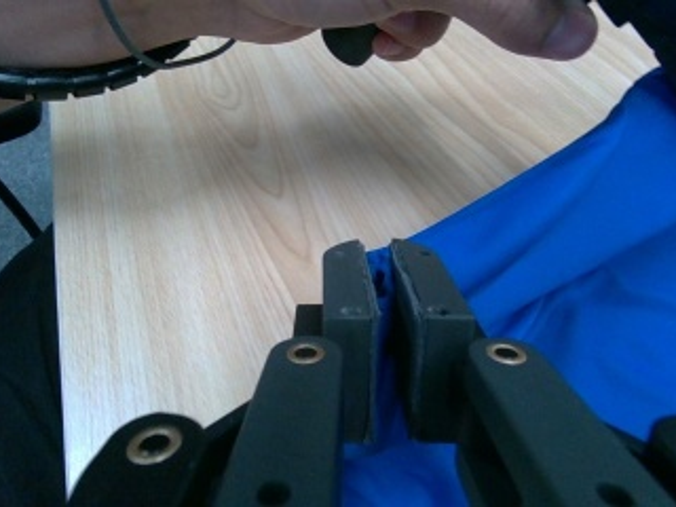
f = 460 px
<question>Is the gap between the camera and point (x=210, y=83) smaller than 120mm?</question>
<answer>no</answer>
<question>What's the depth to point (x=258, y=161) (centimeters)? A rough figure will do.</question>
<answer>23cm</answer>
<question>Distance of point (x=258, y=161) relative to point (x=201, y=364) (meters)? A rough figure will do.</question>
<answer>0.11m</answer>
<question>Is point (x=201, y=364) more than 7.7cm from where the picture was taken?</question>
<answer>yes</answer>
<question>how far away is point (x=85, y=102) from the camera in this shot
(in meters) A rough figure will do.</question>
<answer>0.27m</answer>
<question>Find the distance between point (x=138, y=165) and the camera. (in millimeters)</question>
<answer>232mm</answer>
